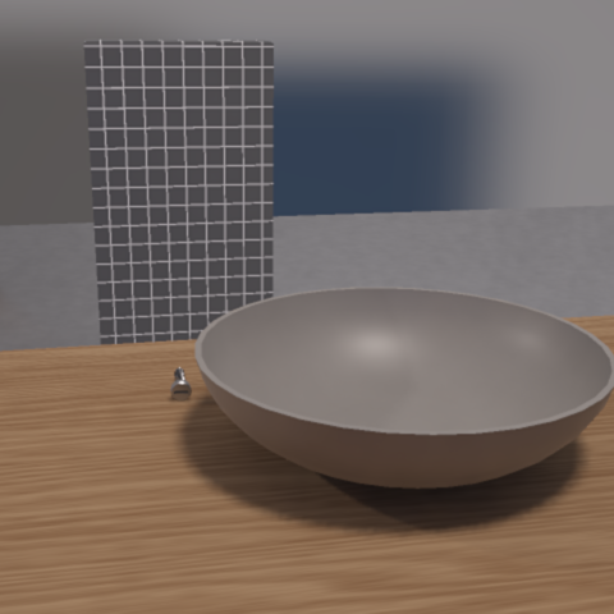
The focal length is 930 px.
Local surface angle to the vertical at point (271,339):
33 deg
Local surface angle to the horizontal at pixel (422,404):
2 deg
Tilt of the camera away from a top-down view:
72 deg
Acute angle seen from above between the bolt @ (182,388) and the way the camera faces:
10 deg
